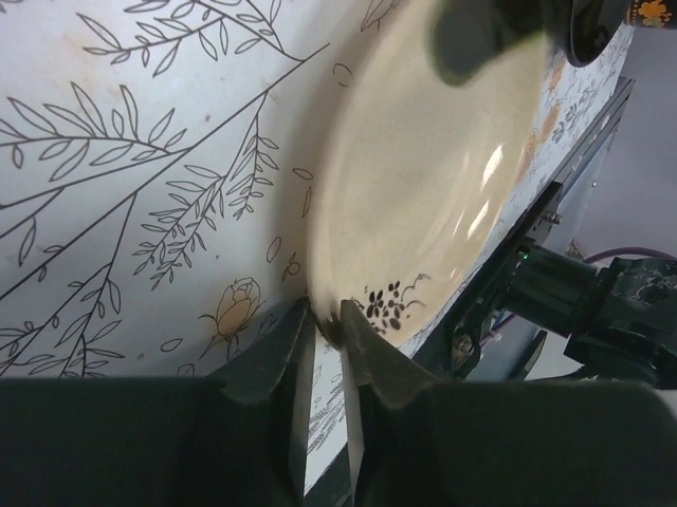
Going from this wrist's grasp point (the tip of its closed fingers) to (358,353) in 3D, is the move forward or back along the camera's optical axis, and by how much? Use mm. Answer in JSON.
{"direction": "back", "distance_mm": 56}

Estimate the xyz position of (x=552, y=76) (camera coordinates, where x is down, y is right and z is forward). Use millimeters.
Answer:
(-114, 141, 259)

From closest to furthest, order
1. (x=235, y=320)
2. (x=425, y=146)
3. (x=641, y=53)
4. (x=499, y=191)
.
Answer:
(x=235, y=320)
(x=425, y=146)
(x=499, y=191)
(x=641, y=53)

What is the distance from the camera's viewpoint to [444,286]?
225 mm

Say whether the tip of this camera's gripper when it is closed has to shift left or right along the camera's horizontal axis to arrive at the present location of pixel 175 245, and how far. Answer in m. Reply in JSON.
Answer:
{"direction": "left", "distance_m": 0.036}

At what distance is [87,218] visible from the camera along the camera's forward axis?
0.081 meters

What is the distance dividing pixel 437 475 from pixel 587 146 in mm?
495

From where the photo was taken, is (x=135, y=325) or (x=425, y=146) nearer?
(x=135, y=325)

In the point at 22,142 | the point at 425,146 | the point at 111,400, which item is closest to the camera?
the point at 111,400

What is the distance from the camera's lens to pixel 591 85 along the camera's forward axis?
0.345 meters

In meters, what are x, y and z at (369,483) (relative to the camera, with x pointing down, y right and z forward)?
(0.037, 0.006, 0.067)

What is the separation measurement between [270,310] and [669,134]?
1.816 ft

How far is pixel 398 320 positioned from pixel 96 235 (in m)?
0.150

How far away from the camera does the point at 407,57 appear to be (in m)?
0.135

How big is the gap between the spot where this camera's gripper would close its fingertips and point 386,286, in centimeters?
4.8

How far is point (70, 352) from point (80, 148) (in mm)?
45

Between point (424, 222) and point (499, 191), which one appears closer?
point (424, 222)

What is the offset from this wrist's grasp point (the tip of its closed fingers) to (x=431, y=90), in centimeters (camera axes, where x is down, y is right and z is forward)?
(-7.9, 3.8, 0.2)

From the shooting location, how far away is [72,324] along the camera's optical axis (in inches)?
3.46

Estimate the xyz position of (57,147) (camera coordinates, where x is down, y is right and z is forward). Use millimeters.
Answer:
(-20, -48, 73)

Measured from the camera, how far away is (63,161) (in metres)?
0.074

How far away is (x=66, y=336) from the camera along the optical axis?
88 mm

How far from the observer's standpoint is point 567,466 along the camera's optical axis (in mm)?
30

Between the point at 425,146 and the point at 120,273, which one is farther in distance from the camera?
the point at 425,146

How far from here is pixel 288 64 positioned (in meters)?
0.103

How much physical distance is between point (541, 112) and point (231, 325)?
0.822 feet
